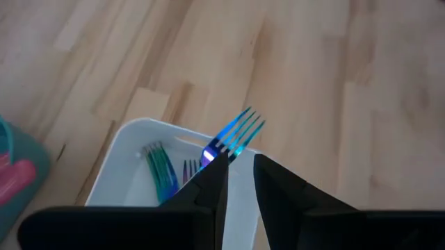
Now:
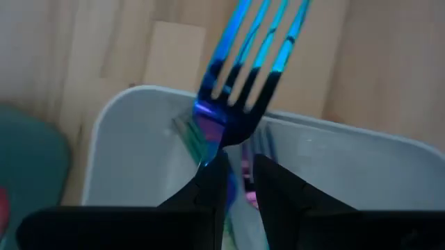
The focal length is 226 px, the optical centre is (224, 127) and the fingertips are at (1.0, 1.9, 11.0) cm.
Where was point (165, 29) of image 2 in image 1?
[143, 92]
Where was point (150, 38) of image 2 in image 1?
[133, 95]
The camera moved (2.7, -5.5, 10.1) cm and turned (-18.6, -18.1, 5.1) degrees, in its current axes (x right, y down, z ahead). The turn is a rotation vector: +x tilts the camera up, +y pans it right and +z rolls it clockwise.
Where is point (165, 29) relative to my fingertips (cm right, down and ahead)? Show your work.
Match in image 1: (143, 92)
Lens distortion: small
Corrected for the turn = (143, 92) rotated by (18.6, 18.1, -5.1) degrees = (208, 19)
Parallax in x = 208 - 165 = 43 px
Pixels from centre = 208 - 224 = -16 px
Depth = (focal length · move right - pixels from centre · move ahead) / parallax = (226 · 2.7 - (-16) · 10.1) / 43 = (610.2 - (-161.6)) / 43 = 771.8 / 43 = 17.9 cm
Right of the camera = (x - centre x) · depth / focal length = (165 - 224) · 17.9 / 226 = -4.7 cm
Down from the camera = (y - centre y) · depth / focal length = (29 - 127) · 17.9 / 226 = -7.8 cm
Offset = (right, down, depth) - fingertips = (-4.7, -7.8, 17.9) - (1.0, 1.9, 11.0) = (-5.7, -9.7, 6.9) cm
Would closing now pinch that exact spot? no
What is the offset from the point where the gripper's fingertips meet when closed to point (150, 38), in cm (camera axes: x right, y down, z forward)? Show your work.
Match in image 1: (133, 95)
Lens distortion: small
Corrected for the turn = (133, 95) rotated by (18.6, 18.1, -5.1) degrees = (199, 25)
Parallax in x = 199 - 150 = 49 px
Pixels from centre = 199 - 224 = -25 px
Depth = (focal length · move right - pixels from centre · move ahead) / parallax = (226 · 2.7 - (-25) · 10.1) / 49 = (610.2 - (-252.5)) / 49 = 862.7 / 49 = 17.6 cm
Right of the camera = (x - centre x) · depth / focal length = (150 - 224) · 17.6 / 226 = -5.8 cm
Down from the camera = (y - centre y) · depth / focal length = (38 - 127) · 17.6 / 226 = -6.9 cm
Offset = (right, down, depth) - fingertips = (-5.8, -6.9, 17.6) - (1.0, 1.9, 11.0) = (-6.8, -8.8, 6.6) cm
Would closing now pinch that exact spot? no
